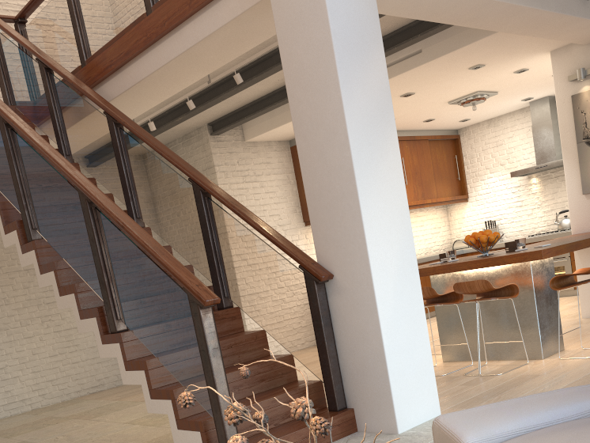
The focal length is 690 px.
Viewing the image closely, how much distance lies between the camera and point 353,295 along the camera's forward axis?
169 inches

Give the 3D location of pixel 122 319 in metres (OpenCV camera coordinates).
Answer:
(-1.14, 0.64, 4.53)

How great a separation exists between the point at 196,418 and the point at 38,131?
4.70 meters

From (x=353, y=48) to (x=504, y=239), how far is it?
763 cm

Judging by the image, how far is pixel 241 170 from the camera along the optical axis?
921cm

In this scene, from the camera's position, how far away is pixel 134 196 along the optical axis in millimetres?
5938

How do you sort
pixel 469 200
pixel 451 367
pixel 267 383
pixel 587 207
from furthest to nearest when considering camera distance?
1. pixel 469 200
2. pixel 587 207
3. pixel 451 367
4. pixel 267 383

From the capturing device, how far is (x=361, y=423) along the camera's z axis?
14.2 feet

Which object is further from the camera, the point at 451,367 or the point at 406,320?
the point at 451,367

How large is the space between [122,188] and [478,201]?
23.2 feet

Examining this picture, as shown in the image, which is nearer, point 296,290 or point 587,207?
point 296,290

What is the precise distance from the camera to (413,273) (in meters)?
4.42

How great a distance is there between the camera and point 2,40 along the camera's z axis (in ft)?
24.3

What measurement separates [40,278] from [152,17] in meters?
2.19

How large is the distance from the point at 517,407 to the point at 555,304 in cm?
377

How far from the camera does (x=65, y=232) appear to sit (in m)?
4.96

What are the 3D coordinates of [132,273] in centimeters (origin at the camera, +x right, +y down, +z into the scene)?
(-101, 32, 435)

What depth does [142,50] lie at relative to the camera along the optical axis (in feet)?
19.8

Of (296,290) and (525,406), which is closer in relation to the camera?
(525,406)

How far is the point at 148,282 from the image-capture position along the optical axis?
422 centimetres

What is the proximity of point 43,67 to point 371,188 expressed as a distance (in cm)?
388

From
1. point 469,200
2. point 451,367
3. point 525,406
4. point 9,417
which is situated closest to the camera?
point 525,406

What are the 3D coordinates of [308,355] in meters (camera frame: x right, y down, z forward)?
(0.09, 0.88, 4.55)
